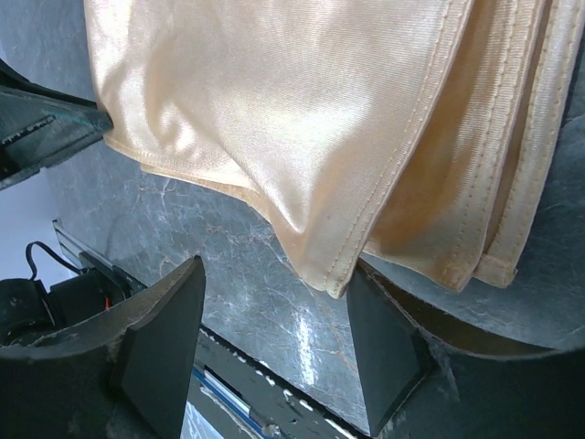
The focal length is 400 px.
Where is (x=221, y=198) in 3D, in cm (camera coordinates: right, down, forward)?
(-4.3, -1.3, 23.5)

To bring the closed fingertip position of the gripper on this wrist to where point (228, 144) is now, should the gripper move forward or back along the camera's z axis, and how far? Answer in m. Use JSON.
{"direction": "forward", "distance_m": 0.044}

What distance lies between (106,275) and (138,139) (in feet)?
1.010

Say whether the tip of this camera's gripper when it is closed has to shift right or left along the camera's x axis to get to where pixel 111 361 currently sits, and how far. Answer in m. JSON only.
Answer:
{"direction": "left", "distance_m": 0.024}

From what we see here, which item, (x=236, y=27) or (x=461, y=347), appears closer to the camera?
(x=461, y=347)

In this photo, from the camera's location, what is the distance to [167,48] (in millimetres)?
217

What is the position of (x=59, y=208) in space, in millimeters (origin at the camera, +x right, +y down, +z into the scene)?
(-394, -19, 652)

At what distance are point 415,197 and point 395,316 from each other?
53mm

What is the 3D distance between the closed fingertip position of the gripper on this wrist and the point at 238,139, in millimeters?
69

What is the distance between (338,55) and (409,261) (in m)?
0.074

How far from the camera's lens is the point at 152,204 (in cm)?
32.5

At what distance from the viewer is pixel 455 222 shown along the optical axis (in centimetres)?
12.2

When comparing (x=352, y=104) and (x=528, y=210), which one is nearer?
(x=528, y=210)

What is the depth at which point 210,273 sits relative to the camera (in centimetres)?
28.0

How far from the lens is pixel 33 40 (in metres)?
0.447

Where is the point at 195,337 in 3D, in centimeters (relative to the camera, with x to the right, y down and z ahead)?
(-3.3, 3.9, 13.1)

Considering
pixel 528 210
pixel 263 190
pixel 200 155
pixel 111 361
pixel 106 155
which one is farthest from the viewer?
pixel 106 155

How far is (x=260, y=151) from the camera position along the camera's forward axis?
177mm

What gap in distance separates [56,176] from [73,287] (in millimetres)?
199

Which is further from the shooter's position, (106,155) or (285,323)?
(106,155)

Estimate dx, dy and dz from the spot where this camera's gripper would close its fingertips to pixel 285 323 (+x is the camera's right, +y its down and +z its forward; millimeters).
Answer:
(3, 42, 76)

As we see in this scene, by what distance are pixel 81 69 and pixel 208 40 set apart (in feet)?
0.747

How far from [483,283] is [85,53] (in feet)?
1.166

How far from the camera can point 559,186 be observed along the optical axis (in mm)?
104

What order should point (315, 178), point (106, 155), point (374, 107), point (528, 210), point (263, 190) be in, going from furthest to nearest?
1. point (106, 155)
2. point (263, 190)
3. point (315, 178)
4. point (374, 107)
5. point (528, 210)

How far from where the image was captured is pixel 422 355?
0.235 ft

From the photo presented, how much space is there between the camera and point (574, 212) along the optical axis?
0.104 m
